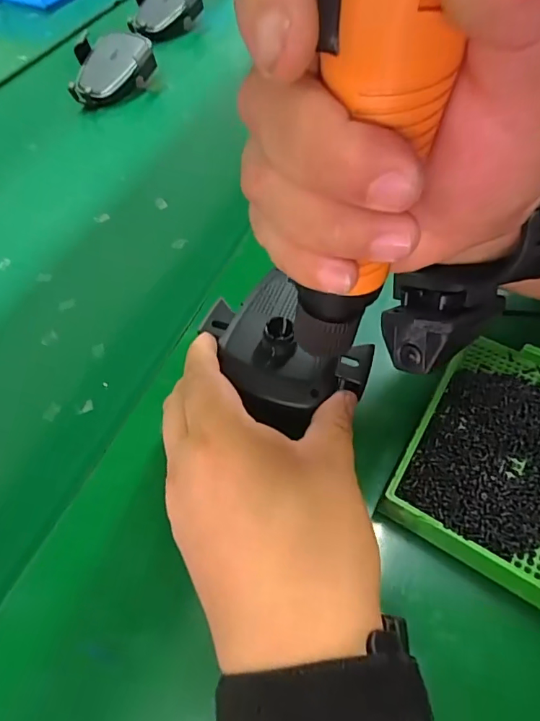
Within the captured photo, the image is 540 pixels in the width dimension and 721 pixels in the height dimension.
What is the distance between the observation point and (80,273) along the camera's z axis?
382 millimetres

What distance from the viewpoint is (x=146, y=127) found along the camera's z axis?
0.50 meters

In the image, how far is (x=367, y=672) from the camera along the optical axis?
15.7cm

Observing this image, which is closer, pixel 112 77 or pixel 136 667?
pixel 136 667

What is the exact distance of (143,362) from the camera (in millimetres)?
331

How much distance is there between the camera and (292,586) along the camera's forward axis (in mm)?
163

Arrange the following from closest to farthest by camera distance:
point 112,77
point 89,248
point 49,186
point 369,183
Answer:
point 369,183 → point 89,248 → point 49,186 → point 112,77

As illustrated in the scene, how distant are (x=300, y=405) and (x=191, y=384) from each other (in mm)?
60

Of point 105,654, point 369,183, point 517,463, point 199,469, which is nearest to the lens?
point 369,183

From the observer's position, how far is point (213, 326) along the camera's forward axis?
0.27 m

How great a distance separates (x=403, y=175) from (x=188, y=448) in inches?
5.29

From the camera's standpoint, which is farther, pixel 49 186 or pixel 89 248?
pixel 49 186

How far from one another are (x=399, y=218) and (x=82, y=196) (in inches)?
15.56

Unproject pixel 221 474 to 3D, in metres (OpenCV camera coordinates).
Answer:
(-0.019, 0.043, 0.180)

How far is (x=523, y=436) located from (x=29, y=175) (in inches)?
18.95

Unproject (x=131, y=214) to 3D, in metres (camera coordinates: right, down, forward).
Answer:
(-0.131, -0.137, 0.422)

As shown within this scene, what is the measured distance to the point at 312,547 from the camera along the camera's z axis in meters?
0.17

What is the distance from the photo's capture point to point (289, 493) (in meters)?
0.18

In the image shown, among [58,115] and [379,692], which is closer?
[379,692]

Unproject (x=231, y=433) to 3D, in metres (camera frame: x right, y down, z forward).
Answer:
(-0.016, 0.029, 0.191)

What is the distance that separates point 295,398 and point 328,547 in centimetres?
8.6

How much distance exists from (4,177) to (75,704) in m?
0.45

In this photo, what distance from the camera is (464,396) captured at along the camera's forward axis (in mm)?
289
